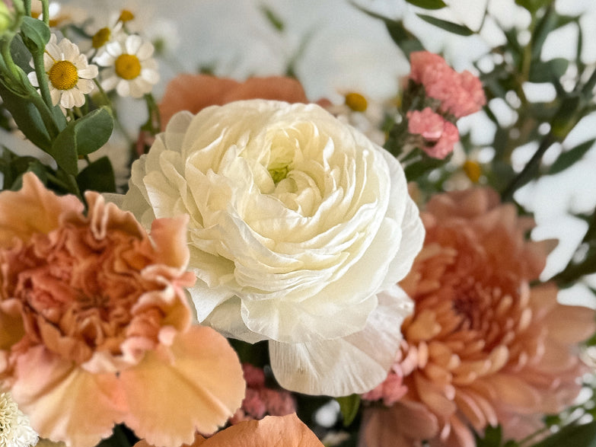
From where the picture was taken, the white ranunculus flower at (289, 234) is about 274 millimeters away.
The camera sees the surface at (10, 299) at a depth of 218 millimeters.
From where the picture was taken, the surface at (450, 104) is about 338 millimeters away.
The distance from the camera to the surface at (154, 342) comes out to 221 millimeters.
